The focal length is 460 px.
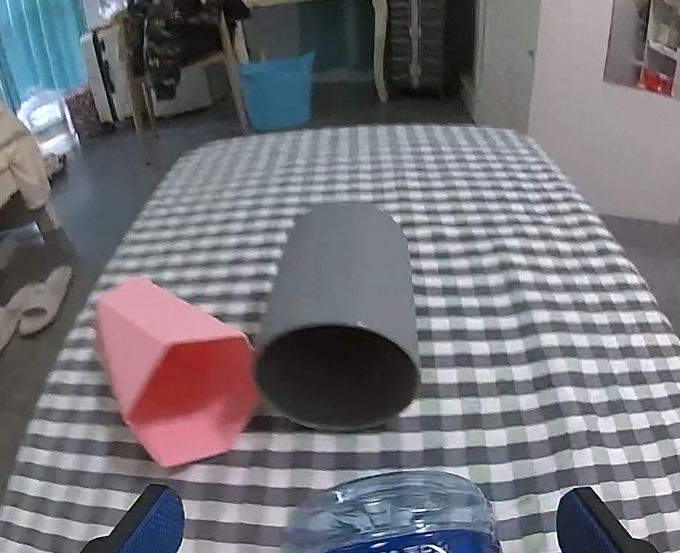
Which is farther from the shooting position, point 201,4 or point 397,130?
point 201,4

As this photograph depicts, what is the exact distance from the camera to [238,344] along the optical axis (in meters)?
0.19

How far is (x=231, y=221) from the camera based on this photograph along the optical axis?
14.44 inches

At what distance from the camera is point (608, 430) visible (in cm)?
18.8

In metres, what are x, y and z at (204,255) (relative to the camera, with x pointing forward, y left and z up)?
(0.333, 0.100, 0.018)

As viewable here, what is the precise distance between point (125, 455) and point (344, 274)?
14.3cm

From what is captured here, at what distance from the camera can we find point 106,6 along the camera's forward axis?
222.3 cm

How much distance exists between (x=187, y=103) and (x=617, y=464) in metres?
2.63

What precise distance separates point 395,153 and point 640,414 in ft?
1.08

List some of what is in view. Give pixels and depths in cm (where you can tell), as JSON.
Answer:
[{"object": "grey round cup", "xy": [342, 304], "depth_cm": 17.4}, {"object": "pink hexagonal cup", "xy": [170, 364]}, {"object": "checked table", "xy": [537, 312], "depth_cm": 25.2}]

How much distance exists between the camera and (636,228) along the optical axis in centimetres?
123.6

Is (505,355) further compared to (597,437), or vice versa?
(505,355)

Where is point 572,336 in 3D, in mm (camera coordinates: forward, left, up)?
(235, -131, -30)

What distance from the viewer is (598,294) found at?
26.5 centimetres

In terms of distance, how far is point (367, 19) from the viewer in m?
2.25

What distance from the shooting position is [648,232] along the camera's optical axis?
1.22m

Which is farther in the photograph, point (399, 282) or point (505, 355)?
point (505, 355)

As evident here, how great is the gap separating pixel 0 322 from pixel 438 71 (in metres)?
2.12
